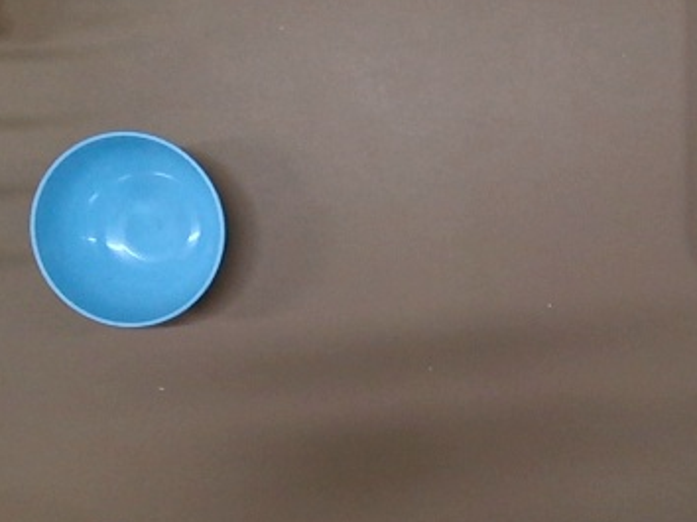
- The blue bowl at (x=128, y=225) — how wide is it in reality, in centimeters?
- 13.0 centimeters.
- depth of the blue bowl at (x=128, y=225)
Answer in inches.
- 22.0 inches.
